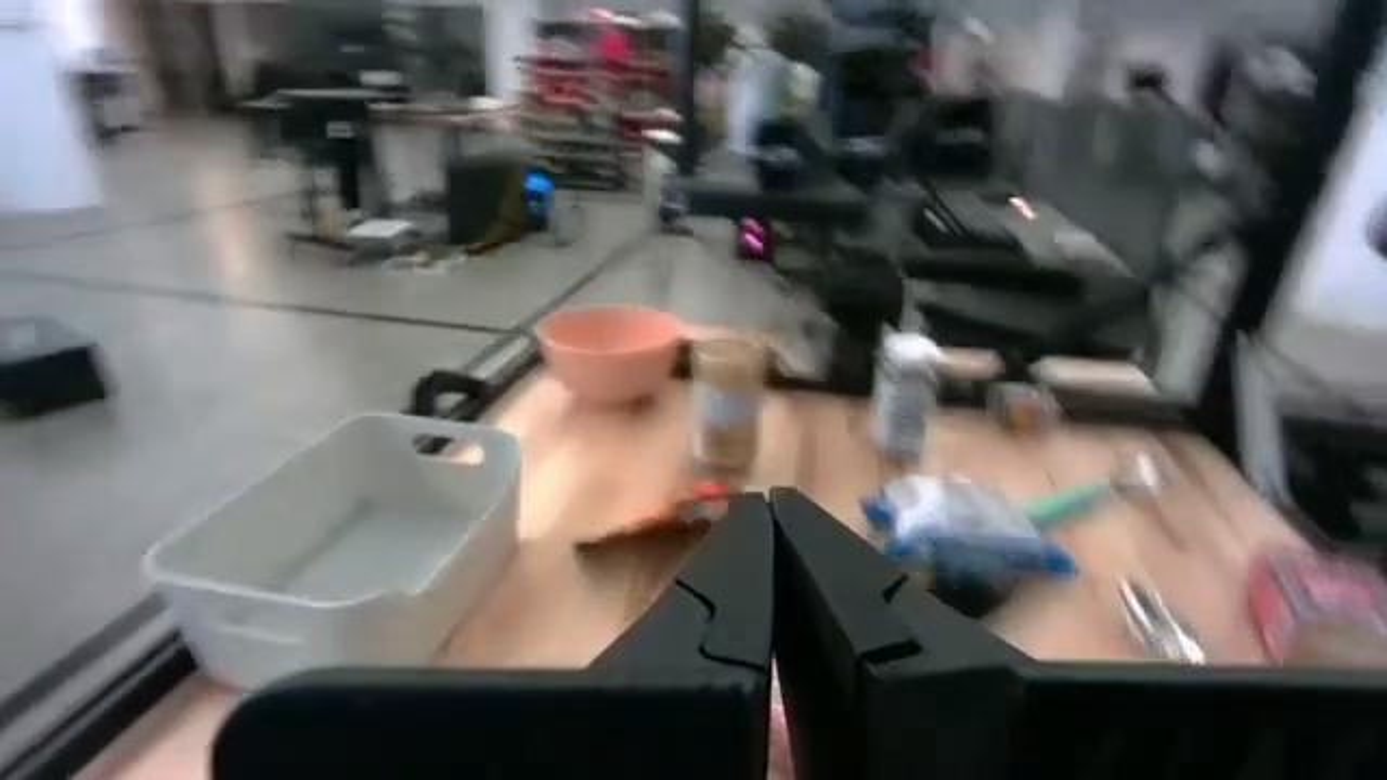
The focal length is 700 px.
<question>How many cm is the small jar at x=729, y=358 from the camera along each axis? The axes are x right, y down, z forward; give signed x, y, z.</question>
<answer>[2.4, -3.1, 57.4]</answer>
